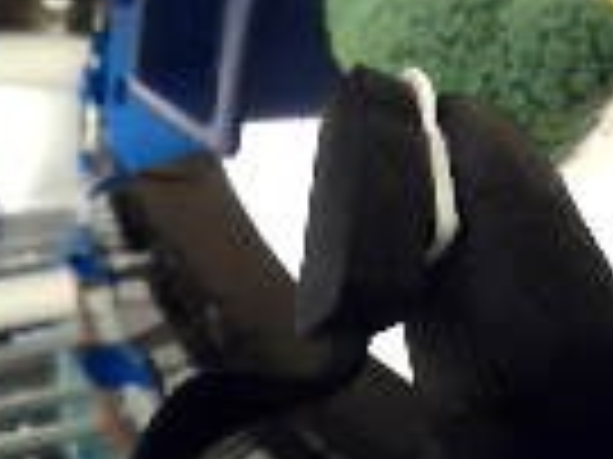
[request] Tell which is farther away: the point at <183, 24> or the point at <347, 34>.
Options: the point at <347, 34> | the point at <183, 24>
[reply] the point at <183, 24>
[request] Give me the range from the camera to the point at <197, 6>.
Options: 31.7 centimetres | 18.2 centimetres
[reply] 31.7 centimetres
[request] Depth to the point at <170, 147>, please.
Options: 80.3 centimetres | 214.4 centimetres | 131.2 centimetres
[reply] 80.3 centimetres
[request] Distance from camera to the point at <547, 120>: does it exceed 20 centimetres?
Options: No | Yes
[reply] No
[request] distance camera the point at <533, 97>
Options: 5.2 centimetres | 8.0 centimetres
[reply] 8.0 centimetres
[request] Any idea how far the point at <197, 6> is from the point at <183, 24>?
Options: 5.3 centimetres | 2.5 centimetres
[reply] 2.5 centimetres
